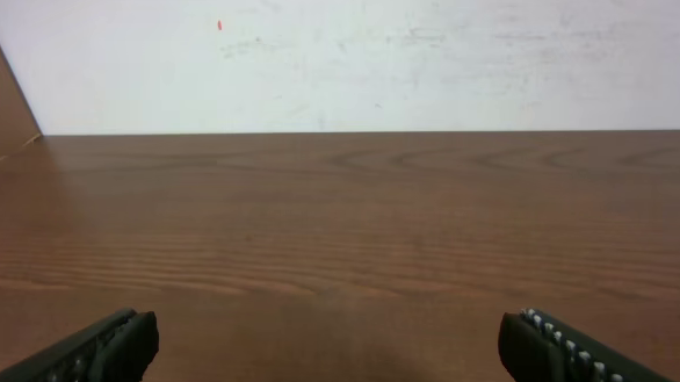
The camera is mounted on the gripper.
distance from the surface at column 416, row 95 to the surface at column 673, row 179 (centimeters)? ~34.5 centimeters
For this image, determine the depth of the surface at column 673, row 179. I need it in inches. ~18.6 inches
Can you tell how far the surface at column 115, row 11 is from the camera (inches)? ~21.5 inches
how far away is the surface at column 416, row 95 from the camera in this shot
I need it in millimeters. ~590 millimeters
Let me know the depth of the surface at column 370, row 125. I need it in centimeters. ~61.8 centimeters
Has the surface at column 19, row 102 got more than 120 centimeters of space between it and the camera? no
